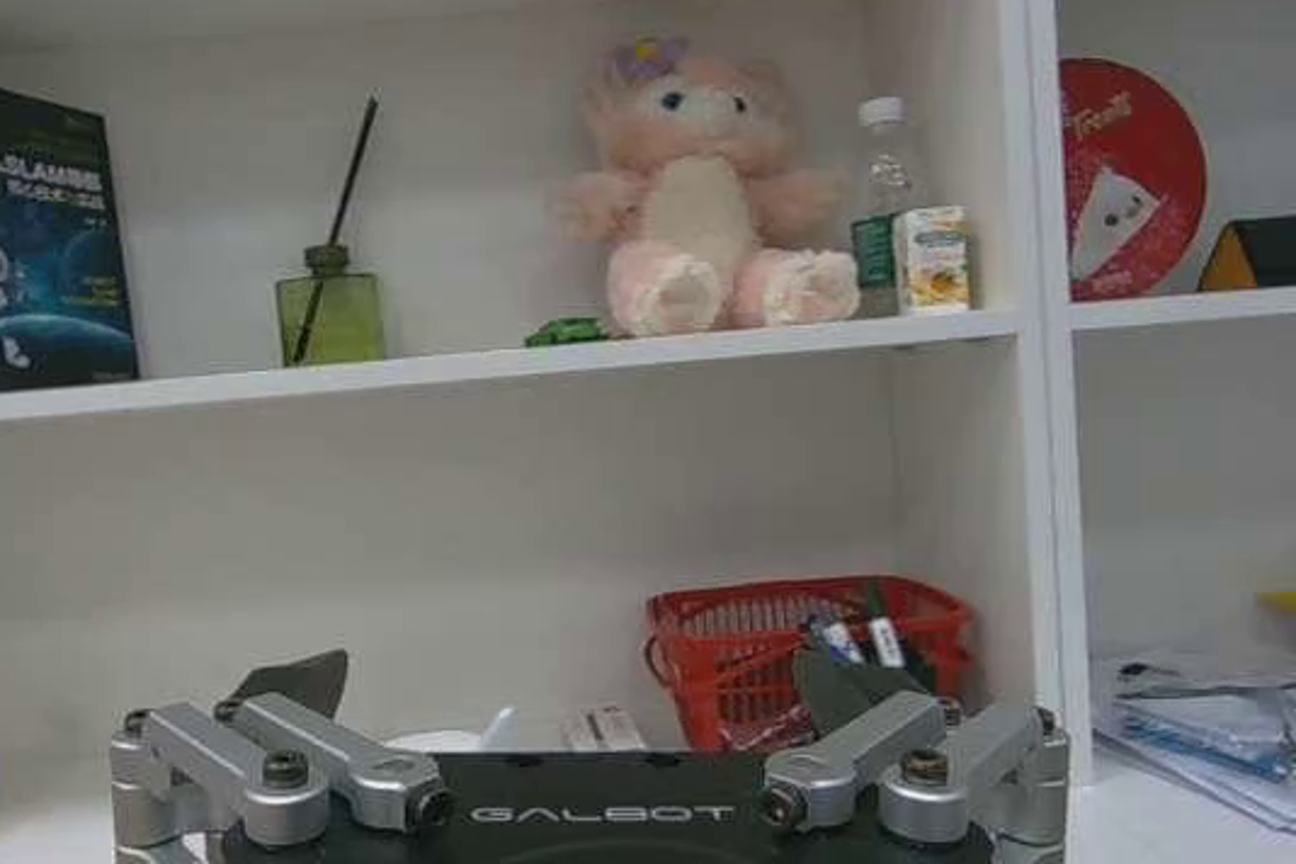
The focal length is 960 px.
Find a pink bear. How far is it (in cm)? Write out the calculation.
Location: (695, 195)
Opposite edges: (565, 194), (819, 173)
Size in pixels = sqrt((819 - 565)**2 + (194 - 173)**2) = 255 px
Real size ~ 21.4 cm
Depth = focal length * real size / size in pixels = 960 * 21.4 / 255 = 80.6 cm
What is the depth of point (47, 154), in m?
0.811
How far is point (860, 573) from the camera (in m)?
0.909
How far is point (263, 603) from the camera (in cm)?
90.6
